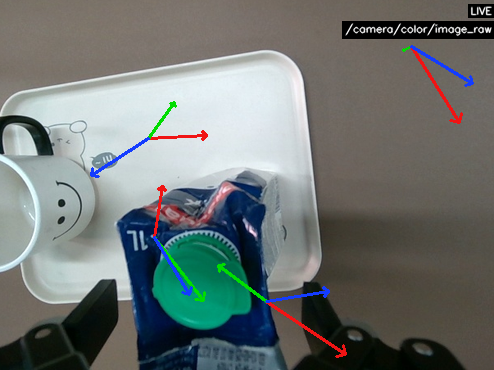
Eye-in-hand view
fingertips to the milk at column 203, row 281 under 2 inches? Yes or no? No
